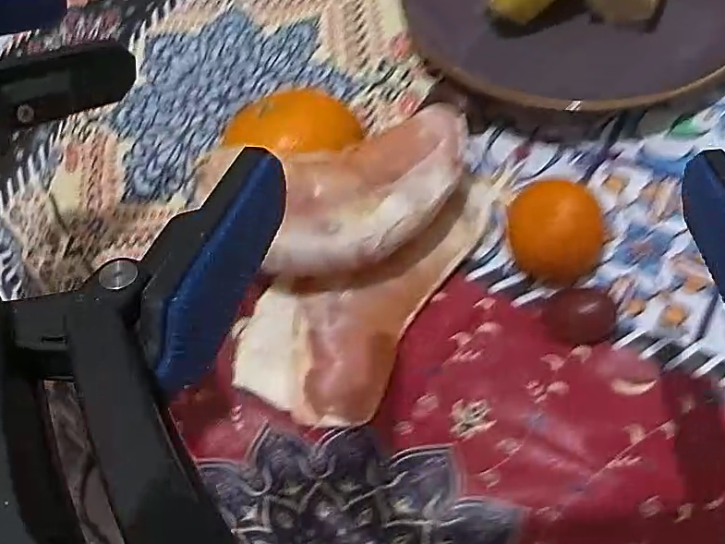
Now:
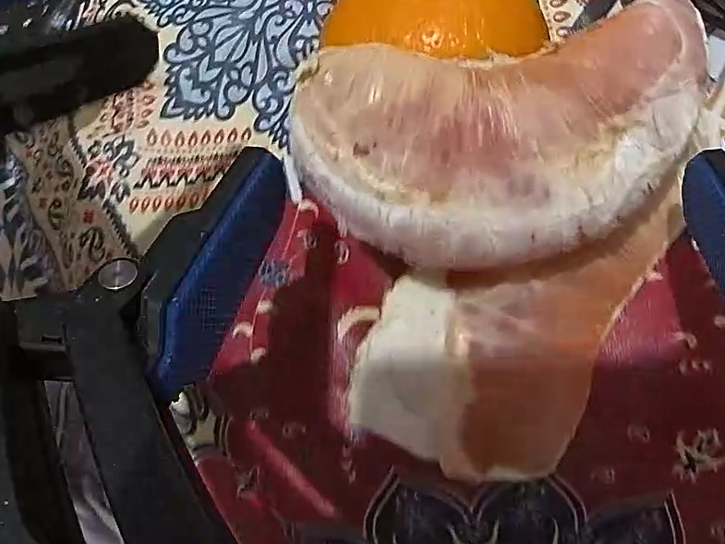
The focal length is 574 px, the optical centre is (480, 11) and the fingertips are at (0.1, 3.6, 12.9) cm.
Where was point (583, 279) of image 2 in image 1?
[380, 291]
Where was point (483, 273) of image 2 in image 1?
[309, 283]
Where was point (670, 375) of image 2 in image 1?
[449, 362]
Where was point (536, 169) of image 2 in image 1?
[331, 216]
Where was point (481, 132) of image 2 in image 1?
[300, 195]
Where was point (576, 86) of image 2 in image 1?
[362, 168]
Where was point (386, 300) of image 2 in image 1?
[257, 303]
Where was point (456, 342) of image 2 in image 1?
[299, 329]
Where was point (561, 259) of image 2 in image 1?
[357, 274]
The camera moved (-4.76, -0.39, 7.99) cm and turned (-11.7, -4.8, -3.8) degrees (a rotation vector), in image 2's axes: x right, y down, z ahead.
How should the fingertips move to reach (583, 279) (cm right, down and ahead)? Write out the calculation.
In image 1: (380, 291)
Lens distortion: too large to triangulate
Depth by eye ~ 11.9 cm
Right of the camera ~ 2.3 cm
Down from the camera ~ 6.1 cm
Offset = (right, down, depth) - fingertips = (2.3, 6.1, 11.9) - (0.1, 3.6, 12.9) = (2.2, 2.5, -1.0) cm
If I closed now, would that point be between the fingertips? no
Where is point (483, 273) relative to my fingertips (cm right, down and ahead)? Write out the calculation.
In image 1: (309, 283)
Lens distortion: too large to triangulate
Depth by eye ~ 11.5 cm
Right of the camera ~ 0.1 cm
Down from the camera ~ 5.7 cm
Offset = (right, down, depth) - fingertips = (0.1, 5.7, 11.5) - (0.1, 3.6, 12.9) = (0.0, 2.1, -1.4) cm
If I closed now, would that point be between the fingertips? maybe
